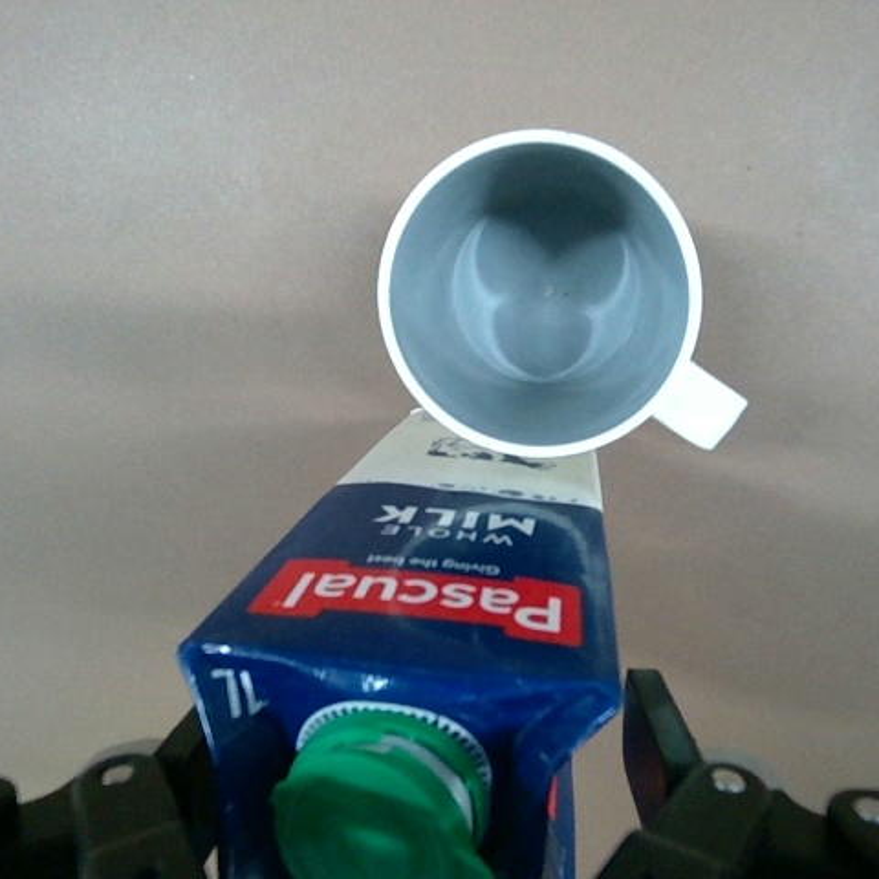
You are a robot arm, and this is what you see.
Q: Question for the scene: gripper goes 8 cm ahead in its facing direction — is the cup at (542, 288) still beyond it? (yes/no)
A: Yes.
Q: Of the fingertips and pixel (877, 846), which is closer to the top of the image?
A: The fingertips.
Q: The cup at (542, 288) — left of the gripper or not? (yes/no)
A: No.
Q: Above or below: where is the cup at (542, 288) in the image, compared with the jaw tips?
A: Above.
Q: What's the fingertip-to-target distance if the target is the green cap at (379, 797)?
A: 6.5 cm.
